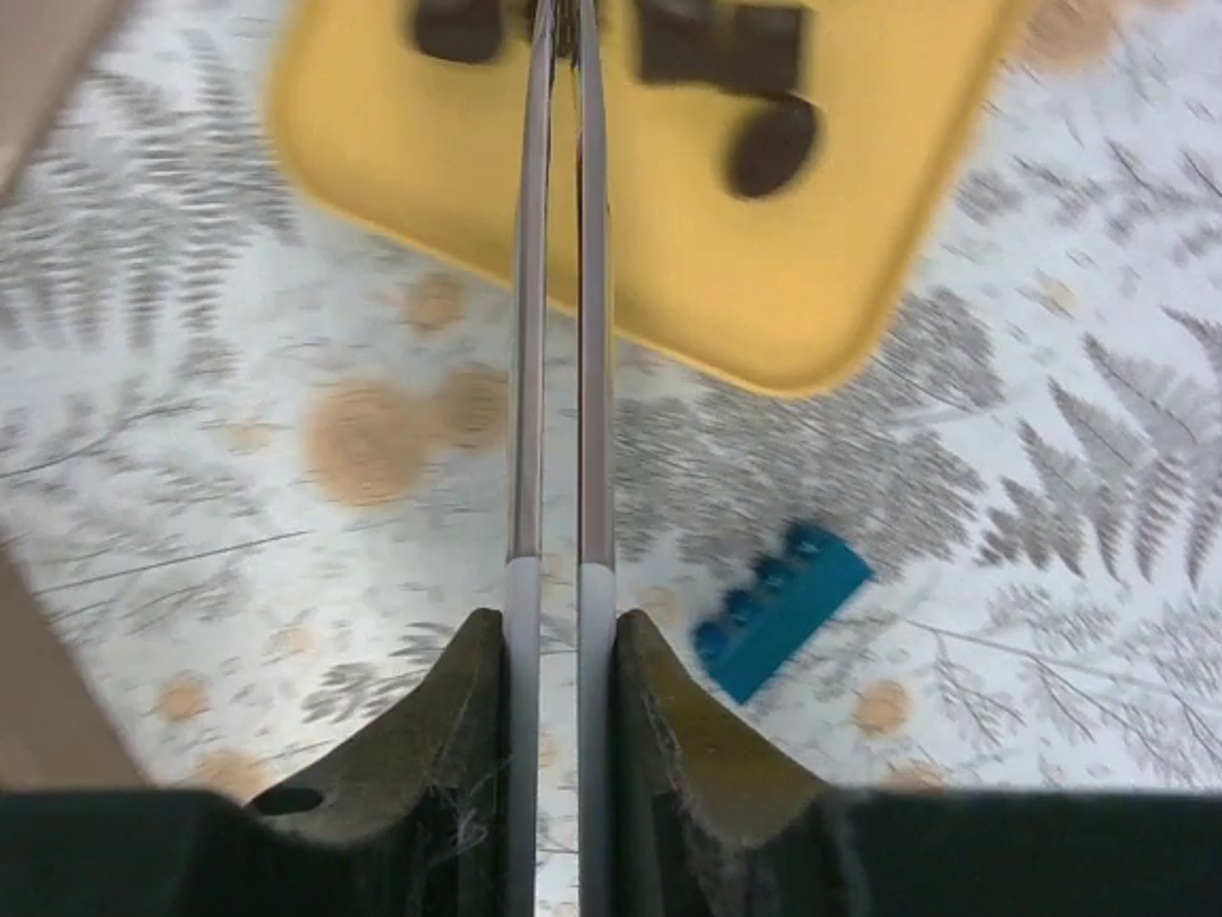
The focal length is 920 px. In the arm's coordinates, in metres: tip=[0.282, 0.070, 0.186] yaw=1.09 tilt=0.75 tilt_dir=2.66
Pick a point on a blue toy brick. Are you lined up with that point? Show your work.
Blue toy brick: at (778, 608)
Spot straight below the gripper: (564, 509)
Gap right in the picture ≈ 0.071 m
Gap up in the picture ≈ -0.031 m
Picture right, in the arm's axes = (cos(yaw), sin(yaw)) = (cos(1.09), sin(1.09)) = (0.462, 0.887)
Picture up, in the arm's axes = (-sin(yaw), cos(yaw)) = (-0.887, 0.462)
Move = gap right × picture right + gap up × picture up = 0.071 × (0.462, 0.887) + (-0.031) × (-0.887, 0.462) = (0.060, 0.049) m
Target = tip + move = (0.282, 0.070) + (0.060, 0.049) = (0.342, 0.119) m
Distance to move = √(0.060² + 0.049²) = 0.077 m
Lined up (within 0.02 m)? 0.077 ≥ 0.02, so no
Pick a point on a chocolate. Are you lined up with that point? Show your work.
Chocolate: at (778, 136)
Spot straight below the gripper: (564, 509)
Gap right in the picture ≈ 0.072 m
Gap up in the picture ≈ 0.124 m
Picture right, in the arm's axes = (cos(yaw), sin(yaw)) = (cos(1.09), sin(1.09)) = (0.462, 0.887)
Picture up, in the arm's axes = (-sin(yaw), cos(yaw)) = (-0.887, 0.462)
Move = gap right × picture right + gap up × picture up = 0.072 × (0.462, 0.887) + 0.124 × (-0.887, 0.462) = (-0.077, 0.121) m
Target = tip + move = (0.282, 0.070) + (-0.077, 0.121) = (0.205, 0.191) m
Distance to move = √((-0.077)² + 0.121²) = 0.143 m
Lined up (within 0.02 m)? 0.143 ≥ 0.02, so no
